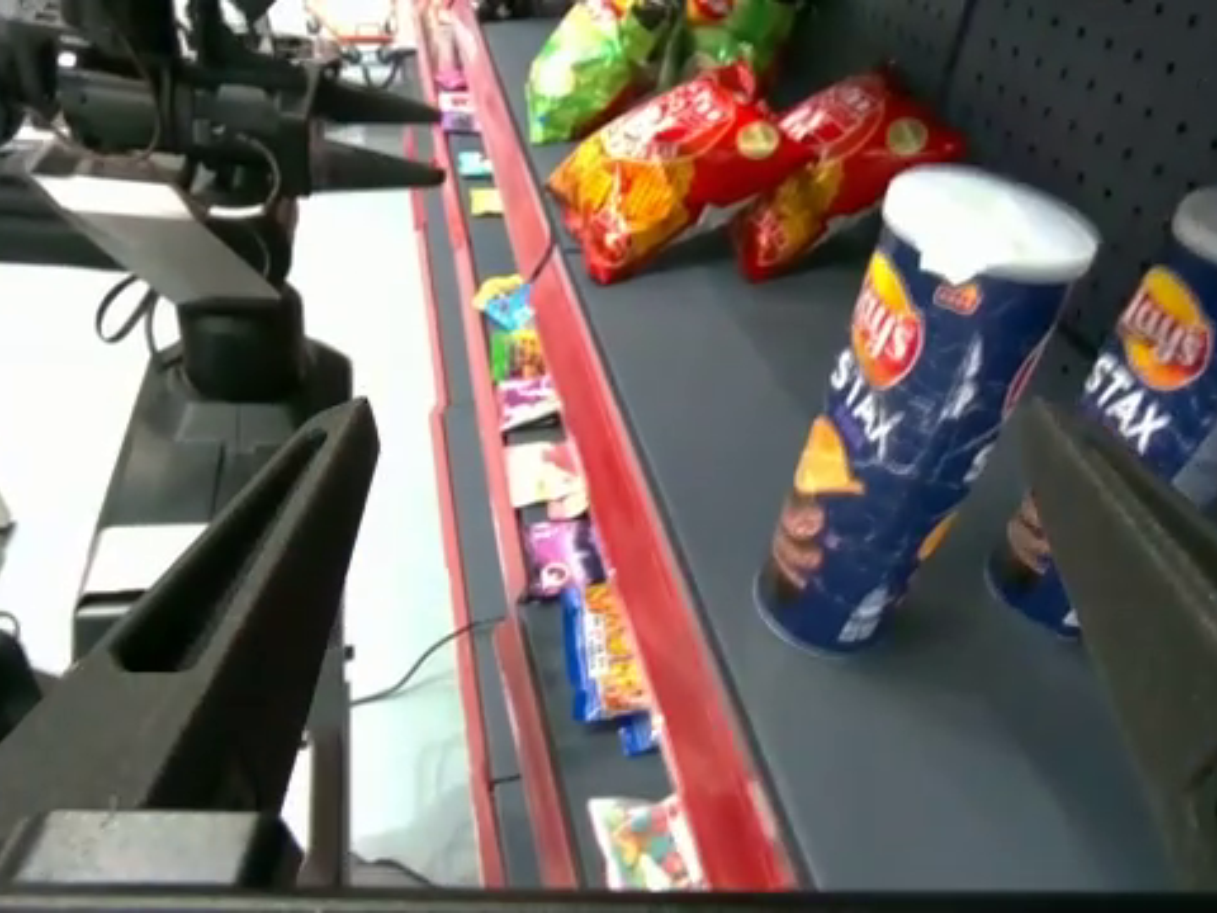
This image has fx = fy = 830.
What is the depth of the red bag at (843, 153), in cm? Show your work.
Physical span ≈ 18.1 cm
Opposite edges: (733, 223), (922, 104)
Span in the image = sqrt((922 - 733)^2 + (223 - 104)^2) = 223 px
Distance = focal length * physical span / span in the image = 830 * 18.1 / 223 = 67.4 cm
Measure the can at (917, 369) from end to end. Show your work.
Physical span ≈ 21.2 cm
Opposite edges: (784, 637), (1012, 181)
Span in the image = sqrt((1012 - 784)^2 + (637 - 181)^2) = 510 px
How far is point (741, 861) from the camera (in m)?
0.322
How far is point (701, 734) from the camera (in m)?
0.360
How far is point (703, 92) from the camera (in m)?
0.651
